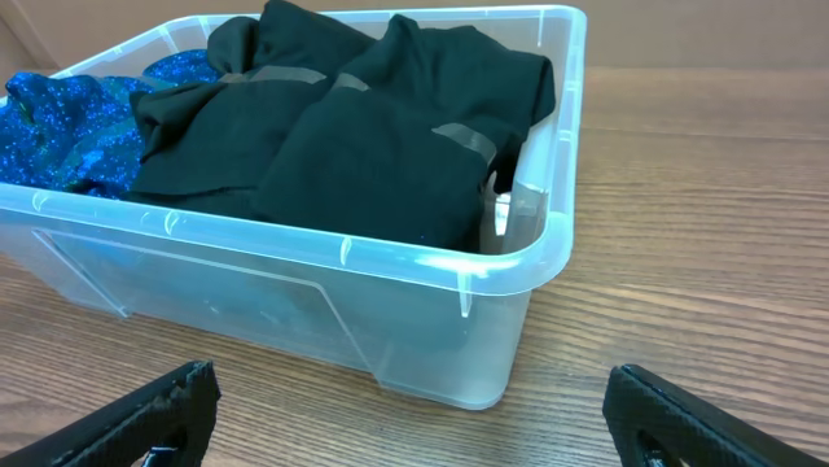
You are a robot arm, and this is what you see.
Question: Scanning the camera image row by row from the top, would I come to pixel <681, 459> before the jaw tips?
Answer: No.

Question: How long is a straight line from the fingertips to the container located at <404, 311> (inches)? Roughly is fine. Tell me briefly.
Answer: It measures 3 inches.

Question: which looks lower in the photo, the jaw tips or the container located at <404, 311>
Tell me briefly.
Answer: The jaw tips are lower in the photo.

